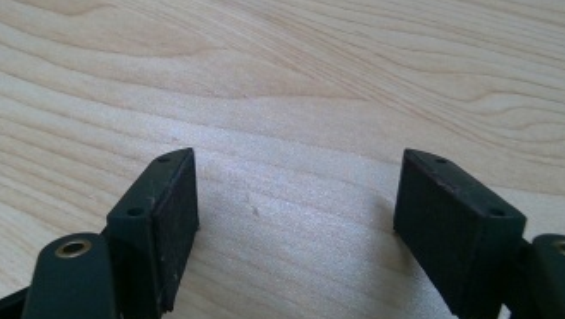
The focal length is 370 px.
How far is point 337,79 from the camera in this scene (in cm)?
13.7

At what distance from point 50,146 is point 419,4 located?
0.500 feet

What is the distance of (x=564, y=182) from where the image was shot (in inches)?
4.72

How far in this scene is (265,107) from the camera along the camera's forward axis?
130 mm

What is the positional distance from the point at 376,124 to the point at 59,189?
0.104m

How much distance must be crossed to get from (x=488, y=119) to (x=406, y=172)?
0.059 meters

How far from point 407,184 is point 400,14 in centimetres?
9.4

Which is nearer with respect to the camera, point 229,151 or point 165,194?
point 165,194

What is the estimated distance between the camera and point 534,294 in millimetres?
62

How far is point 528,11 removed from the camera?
15.9 centimetres

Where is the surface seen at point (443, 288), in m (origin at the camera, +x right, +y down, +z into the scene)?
(0.033, 0.027, 0.078)

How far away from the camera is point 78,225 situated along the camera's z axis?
0.106 metres

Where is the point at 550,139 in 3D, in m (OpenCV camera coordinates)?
(0.089, -0.007, 0.128)

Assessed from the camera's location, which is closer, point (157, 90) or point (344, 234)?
point (344, 234)

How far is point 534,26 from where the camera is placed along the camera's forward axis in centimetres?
15.5

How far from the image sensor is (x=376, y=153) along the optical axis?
12.2 centimetres

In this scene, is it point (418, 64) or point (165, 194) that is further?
point (418, 64)

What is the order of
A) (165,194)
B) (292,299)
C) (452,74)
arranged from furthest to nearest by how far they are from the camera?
(452,74), (292,299), (165,194)

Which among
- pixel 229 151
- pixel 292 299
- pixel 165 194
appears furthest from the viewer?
pixel 229 151

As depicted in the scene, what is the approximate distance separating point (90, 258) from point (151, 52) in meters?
0.101

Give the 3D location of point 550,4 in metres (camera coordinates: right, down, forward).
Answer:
(0.112, -0.065, 0.161)

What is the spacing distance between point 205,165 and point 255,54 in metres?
0.050

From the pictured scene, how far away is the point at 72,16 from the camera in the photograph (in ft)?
0.487
